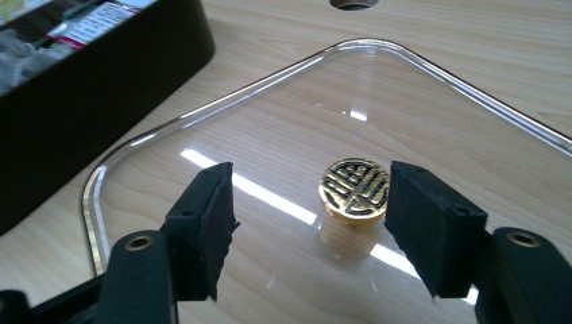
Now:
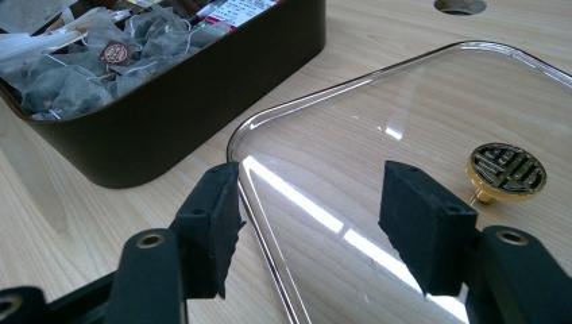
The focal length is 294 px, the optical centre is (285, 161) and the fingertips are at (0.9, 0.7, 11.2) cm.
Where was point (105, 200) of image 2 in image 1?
out of view
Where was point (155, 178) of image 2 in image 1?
[2, 234]
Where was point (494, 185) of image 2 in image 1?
[341, 209]
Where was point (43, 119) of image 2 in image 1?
out of view
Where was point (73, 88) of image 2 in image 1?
out of view
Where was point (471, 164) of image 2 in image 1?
[322, 185]
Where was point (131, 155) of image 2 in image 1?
out of view
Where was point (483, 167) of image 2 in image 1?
[332, 188]
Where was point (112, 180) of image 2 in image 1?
out of view
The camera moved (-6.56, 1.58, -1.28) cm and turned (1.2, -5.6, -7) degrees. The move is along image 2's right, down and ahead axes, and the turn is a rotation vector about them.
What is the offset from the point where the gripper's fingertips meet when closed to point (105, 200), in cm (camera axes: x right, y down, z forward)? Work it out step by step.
In image 1: out of view, so can't triangulate
Depth ≈ 19.5 cm
Right of the camera = (x - centre x) × depth / focal length = (105 - 285) × 19.5 / 294 = -11.9 cm
Down from the camera = (y - centre y) × depth / focal length = (200 - 161) × 19.5 / 294 = 2.6 cm
Offset = (right, down, depth) - fingertips = (-11.9, 2.6, 19.5) - (0.9, 0.7, 11.2) = (-12.8, 1.9, 8.3) cm
If I closed now, would that point be between the fingertips? no
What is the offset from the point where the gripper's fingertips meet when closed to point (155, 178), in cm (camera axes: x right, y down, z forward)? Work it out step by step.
In image 1: (2, 234)
Lens distortion: small
Corrected for the turn = (2, 234) rotated by (-1.2, 5.6, 7) degrees = (45, 204)
Disparity in x = 45 - 155 = -110 px
Pixels from centre = 45 - 285 = -240 px
Depth = (focal length × move right - pixels from centre × move ahead) / disparity = (294 × (-6.56) - (-240) × (-1.28)) / (-110) = (-1928.64 - 307.2) / (-110) = -2235.84 / (-110) = 20.3 cm
Right of the camera = (x - centre x) × depth / focal length = (155 - 285) × 20.3 / 294 = -9.0 cm
Down from the camera = (y - centre y) × depth / focal length = (178 - 161) × 20.3 / 294 = 1.2 cm
Offset = (right, down, depth) - fingertips = (-9.0, 1.2, 20.3) - (0.9, 0.7, 11.2) = (-9.9, 0.5, 9.1) cm
If I closed now, would that point be between the fingertips? no
